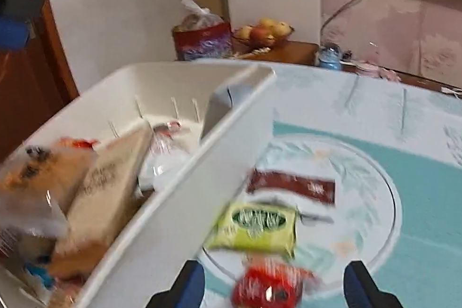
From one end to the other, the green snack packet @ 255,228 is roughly 65 mm.
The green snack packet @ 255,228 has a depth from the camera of 229 mm.
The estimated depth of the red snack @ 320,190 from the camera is 270 mm.
